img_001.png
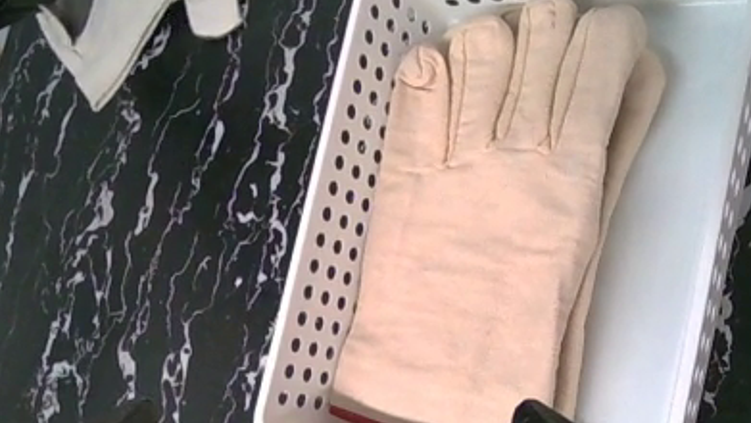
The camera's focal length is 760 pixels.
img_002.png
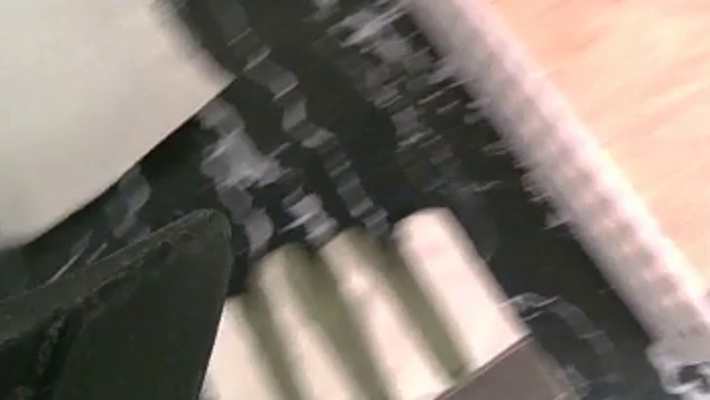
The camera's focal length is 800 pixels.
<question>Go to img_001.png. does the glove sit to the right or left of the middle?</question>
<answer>Right.</answer>
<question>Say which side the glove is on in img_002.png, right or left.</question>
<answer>Left.</answer>
